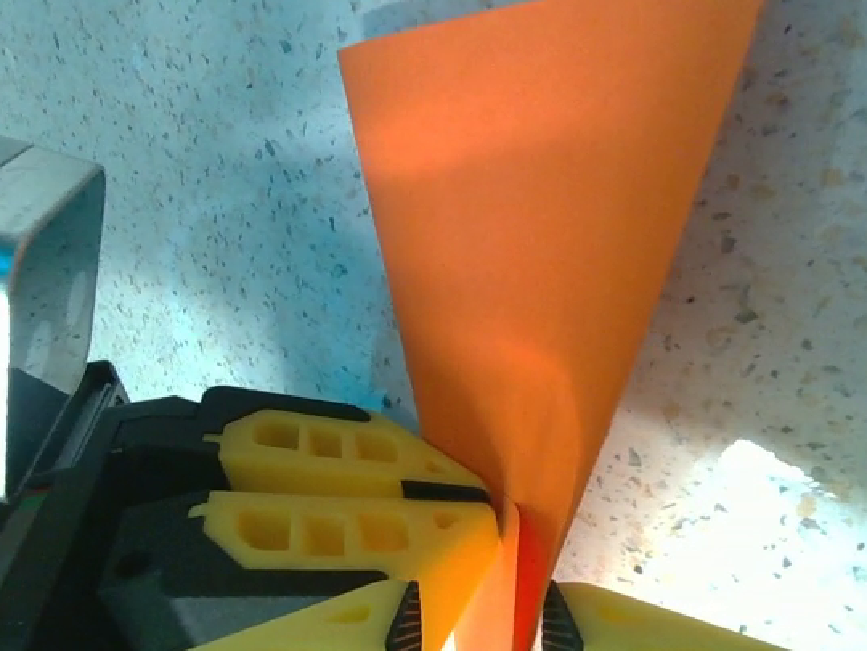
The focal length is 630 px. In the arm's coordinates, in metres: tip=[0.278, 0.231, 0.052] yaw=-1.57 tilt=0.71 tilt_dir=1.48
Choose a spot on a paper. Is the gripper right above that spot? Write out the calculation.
Paper: pixel (537, 137)
Spot straight below the gripper: (629, 482)
Error right in the image: about -0.021 m
Error up in the image: about 0.064 m
Image right, in the arm's axes = (cos(yaw), sin(yaw)) = (cos(-1.57), sin(-1.57)) = (0.001, -1.000)
Image up, in the arm's axes = (-sin(yaw), cos(yaw)) = (1.000, 0.001)
Move = error right * image right + error up * image up = -0.021 * (0.001, -1.000) + 0.064 * (1.000, 0.001) = (0.064, 0.021) m
New position = tip + move = (0.278, 0.231) + (0.064, 0.021) = (0.342, 0.252) m
Distance to move = sqrt(0.064^2 + 0.021^2) = 0.067 m
Lined up (within 0.02 m)? 0.067 >= 0.02, so no
